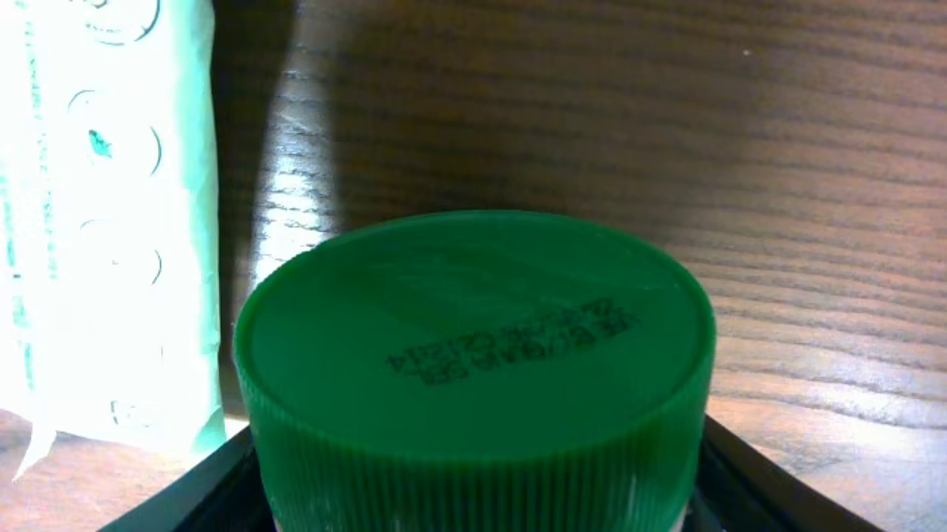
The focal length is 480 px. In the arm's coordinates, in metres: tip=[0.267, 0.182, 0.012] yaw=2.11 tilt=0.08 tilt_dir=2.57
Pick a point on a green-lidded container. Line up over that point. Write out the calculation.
Green-lidded container: pixel (475, 353)
Spot straight below the gripper: (461, 365)
Offset right in the picture ~ 0.000 m
Offset up in the picture ~ 0.033 m
Picture right, in the arm's axes = (cos(yaw), sin(yaw)) = (cos(2.11), sin(2.11)) = (-0.513, 0.858)
Picture up, in the arm's axes = (-sin(yaw), cos(yaw)) = (-0.858, -0.513)
Move = offset right * picture right + offset up * picture up = 0.000 * (-0.513, 0.858) + 0.033 * (-0.858, -0.513) = (-0.028, -0.017) m
New position = tip + move = (0.267, 0.182) + (-0.028, -0.017) = (0.239, 0.165) m
Length of the move = sqrt((-0.028)**2 + (-0.017)**2) = 0.033 m
Lined up to begin with (within 0.02 m)? 0.033 >= 0.02, so no
